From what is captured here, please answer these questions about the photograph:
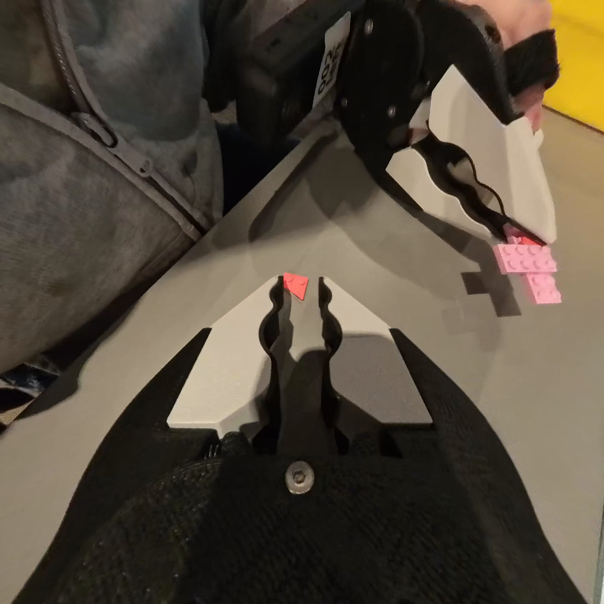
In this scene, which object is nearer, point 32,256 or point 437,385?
point 437,385

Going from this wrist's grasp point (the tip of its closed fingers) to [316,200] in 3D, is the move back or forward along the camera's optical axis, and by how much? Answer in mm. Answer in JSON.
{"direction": "forward", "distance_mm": 37}

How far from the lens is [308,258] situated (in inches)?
6.82

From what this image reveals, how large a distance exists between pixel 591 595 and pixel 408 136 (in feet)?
0.835

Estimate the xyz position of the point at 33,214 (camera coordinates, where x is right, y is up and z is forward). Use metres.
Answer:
(-0.103, 0.034, 0.098)

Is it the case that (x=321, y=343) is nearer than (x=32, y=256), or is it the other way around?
(x=32, y=256)

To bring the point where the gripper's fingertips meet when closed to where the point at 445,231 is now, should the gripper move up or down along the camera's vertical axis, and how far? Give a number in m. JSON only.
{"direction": "up", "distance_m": 0.038}

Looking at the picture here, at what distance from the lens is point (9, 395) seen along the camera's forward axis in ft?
1.014

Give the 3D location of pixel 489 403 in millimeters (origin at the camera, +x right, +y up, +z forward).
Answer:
(107, -58, 144)

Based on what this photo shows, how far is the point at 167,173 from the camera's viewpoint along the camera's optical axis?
0.142m

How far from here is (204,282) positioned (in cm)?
16.4

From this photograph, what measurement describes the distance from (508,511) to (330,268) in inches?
5.47

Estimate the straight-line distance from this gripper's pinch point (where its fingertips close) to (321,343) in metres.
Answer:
0.040

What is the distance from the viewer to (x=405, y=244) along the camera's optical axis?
180 millimetres

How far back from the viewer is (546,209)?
12.7cm

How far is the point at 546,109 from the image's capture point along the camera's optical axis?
0.234 metres

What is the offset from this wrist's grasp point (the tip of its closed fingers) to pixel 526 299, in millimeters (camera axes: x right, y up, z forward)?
(148, -12, 14)

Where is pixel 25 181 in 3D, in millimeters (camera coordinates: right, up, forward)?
(-102, 44, 93)

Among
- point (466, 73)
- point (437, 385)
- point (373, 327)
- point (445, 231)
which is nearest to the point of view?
point (437, 385)

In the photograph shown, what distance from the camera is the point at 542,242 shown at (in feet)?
0.444

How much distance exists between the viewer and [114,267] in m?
0.137

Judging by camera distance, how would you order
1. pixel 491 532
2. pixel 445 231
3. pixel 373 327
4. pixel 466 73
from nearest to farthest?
pixel 491 532 → pixel 373 327 → pixel 466 73 → pixel 445 231

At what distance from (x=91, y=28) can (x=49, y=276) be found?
101 millimetres

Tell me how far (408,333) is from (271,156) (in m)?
0.254

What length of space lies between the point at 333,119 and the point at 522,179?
0.161 meters

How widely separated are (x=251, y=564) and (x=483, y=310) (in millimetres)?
180
